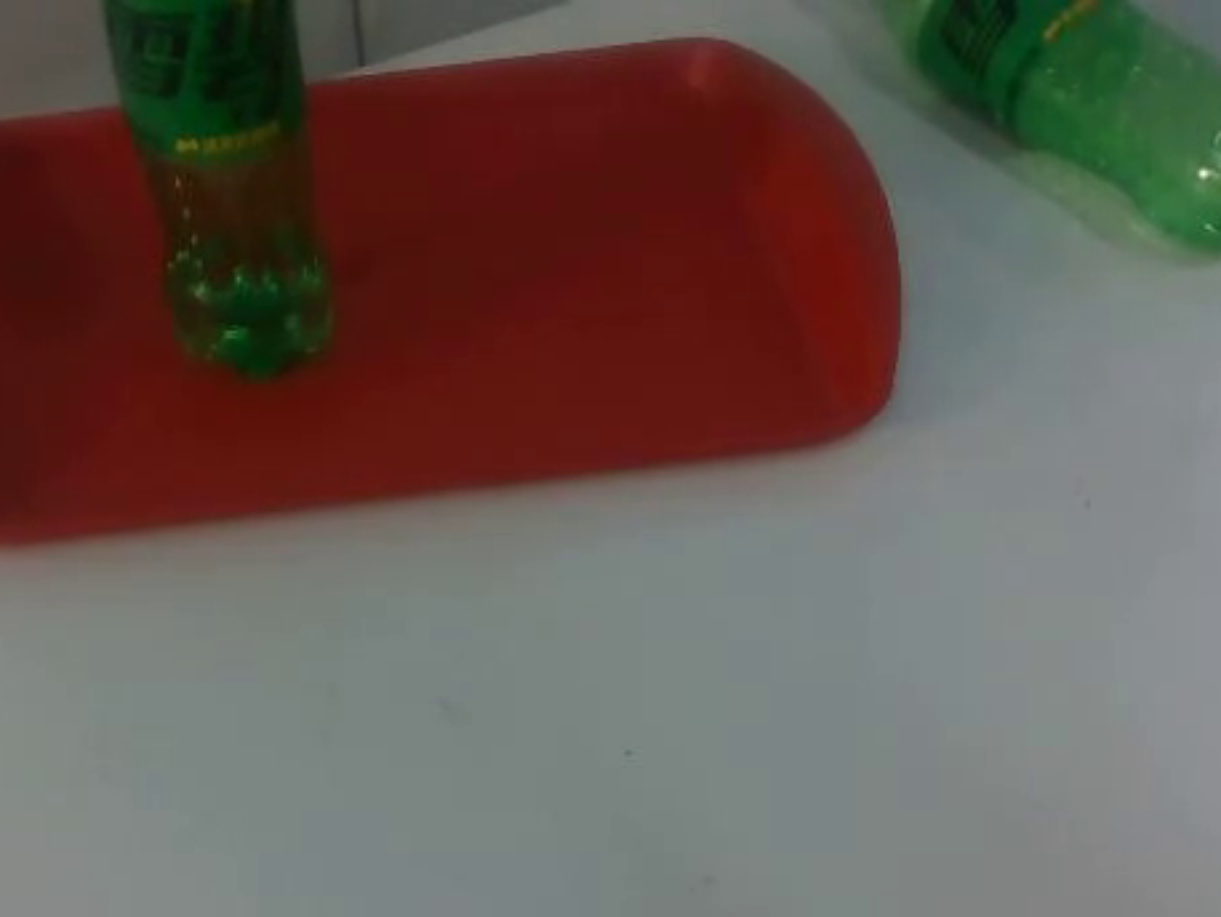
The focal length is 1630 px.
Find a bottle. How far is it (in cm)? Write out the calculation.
Location: (211, 67)
Endpoints: (154, 192), (310, 172)
Span in the image = √((310 − 154)² + (192 − 172)²) = 157 px
Actual span ≈ 5.4 cm
Distance = focal length × actual span ÷ span in the image = 1630 × 5.4 ÷ 157 = 56.1 cm
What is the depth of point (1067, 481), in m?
0.556
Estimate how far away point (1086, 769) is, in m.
0.480
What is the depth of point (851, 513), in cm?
55.4
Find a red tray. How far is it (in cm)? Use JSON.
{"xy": [614, 259], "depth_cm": 64.7}
